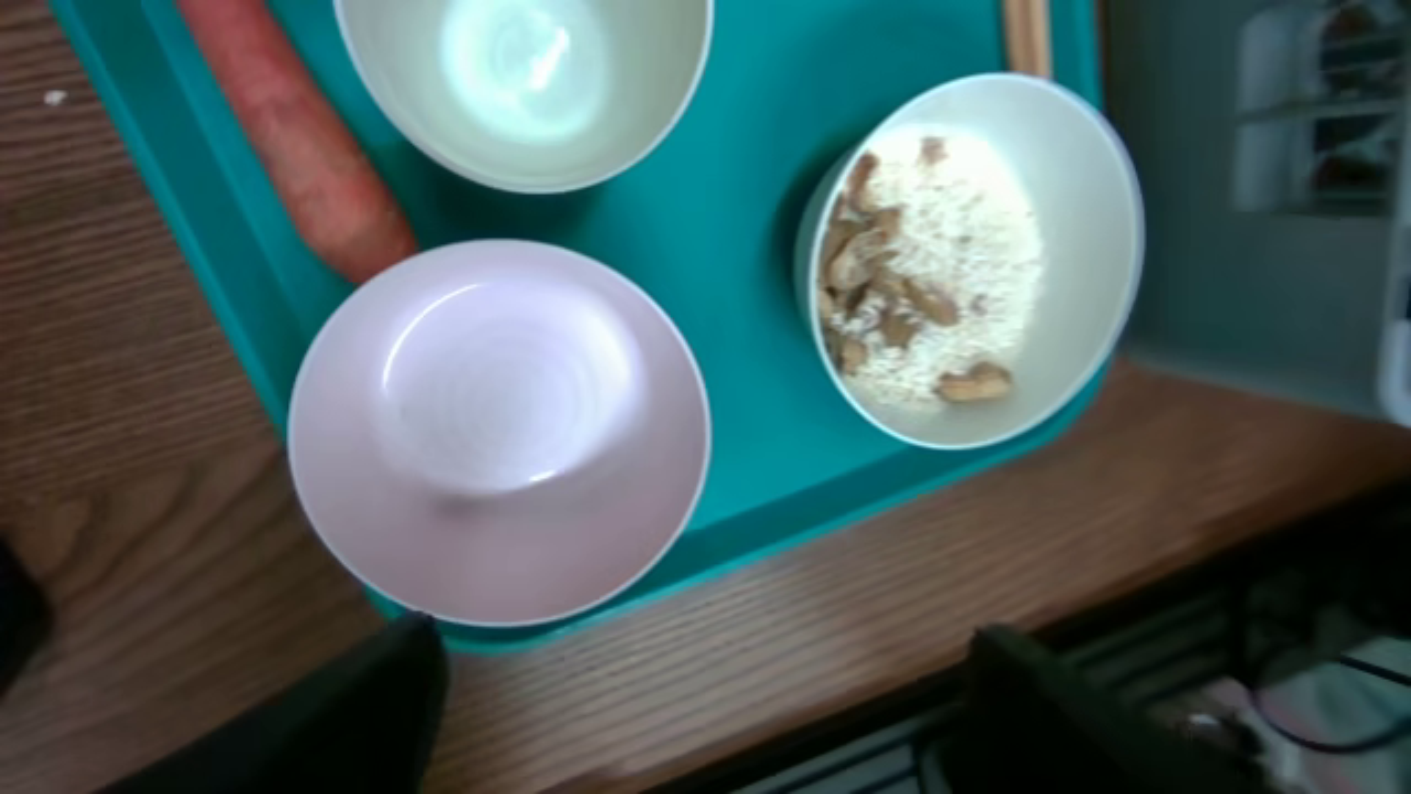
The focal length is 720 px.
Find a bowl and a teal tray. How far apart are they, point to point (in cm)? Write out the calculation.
Bowl: at (501, 415), depth: about 25.4 cm
Teal tray: at (821, 62), depth: about 24.8 cm
Difference across the image: about 16.6 cm
Depth difference = 25.4 - 24.8 = 0.6 cm
Straight-line distance = sqrt(difference across the image^2 + depth difference^2) = sqrt(16.6^2 + 0.6^2) = 16.6 cm
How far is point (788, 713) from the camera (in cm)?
33.1
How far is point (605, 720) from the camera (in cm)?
30.9
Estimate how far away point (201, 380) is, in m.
0.232
